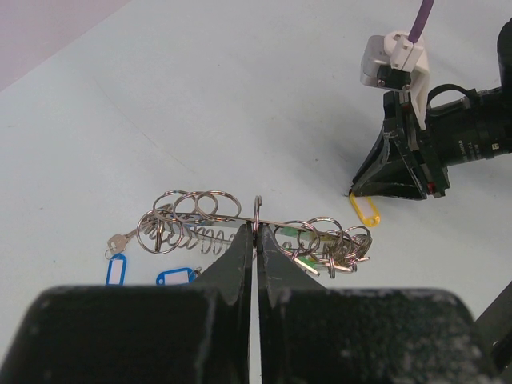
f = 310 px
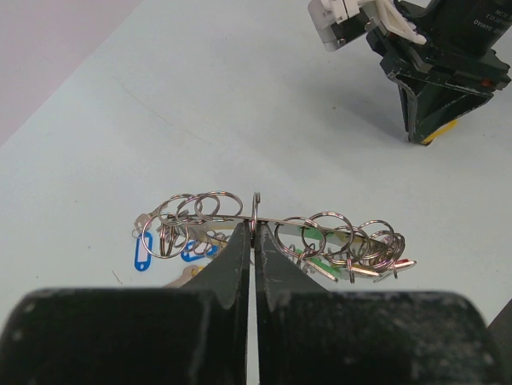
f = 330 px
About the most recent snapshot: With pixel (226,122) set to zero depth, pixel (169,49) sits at 9 cm.
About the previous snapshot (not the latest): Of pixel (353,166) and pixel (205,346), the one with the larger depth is pixel (353,166).
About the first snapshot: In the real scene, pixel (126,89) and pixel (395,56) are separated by 41 cm, point to point.
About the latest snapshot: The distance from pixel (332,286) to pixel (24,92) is 58 cm.
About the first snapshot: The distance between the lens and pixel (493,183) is 37 cm.
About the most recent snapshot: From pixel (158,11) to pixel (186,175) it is 34 cm.
